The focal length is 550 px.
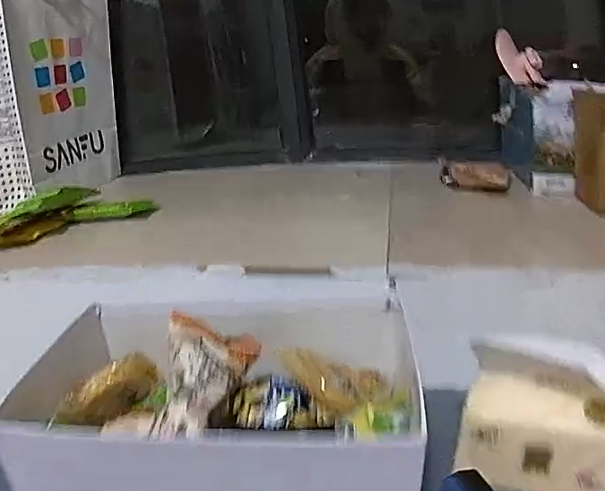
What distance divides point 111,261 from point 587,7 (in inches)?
37.60

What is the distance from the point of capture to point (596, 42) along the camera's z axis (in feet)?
2.96

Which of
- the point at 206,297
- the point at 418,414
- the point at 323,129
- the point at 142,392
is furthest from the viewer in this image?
the point at 323,129

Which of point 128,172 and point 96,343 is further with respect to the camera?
point 128,172

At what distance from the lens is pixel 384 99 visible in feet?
3.35

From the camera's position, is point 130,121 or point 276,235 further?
point 130,121

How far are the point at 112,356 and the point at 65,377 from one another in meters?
0.09

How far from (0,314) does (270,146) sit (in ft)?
2.08

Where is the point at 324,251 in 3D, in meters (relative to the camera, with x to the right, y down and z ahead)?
(0.023, 0.006, 0.572)

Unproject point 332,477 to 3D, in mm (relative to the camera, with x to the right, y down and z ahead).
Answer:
(20, 132, 299)

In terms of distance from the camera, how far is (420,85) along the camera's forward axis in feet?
3.27

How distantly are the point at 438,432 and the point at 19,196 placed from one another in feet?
2.46

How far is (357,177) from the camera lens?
2.950ft

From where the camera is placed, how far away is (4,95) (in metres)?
0.79

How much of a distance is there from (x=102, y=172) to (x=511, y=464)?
93.0 centimetres

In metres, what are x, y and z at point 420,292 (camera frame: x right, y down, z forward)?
(0.114, 0.043, 0.519)

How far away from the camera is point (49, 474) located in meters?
0.32

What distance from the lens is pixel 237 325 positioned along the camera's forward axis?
498 millimetres

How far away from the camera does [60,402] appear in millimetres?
414

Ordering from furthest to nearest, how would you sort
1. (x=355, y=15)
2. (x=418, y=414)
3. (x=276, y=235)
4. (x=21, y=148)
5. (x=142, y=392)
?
(x=355, y=15)
(x=21, y=148)
(x=276, y=235)
(x=142, y=392)
(x=418, y=414)

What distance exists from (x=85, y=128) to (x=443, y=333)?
0.78 m

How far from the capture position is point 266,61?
1.03m
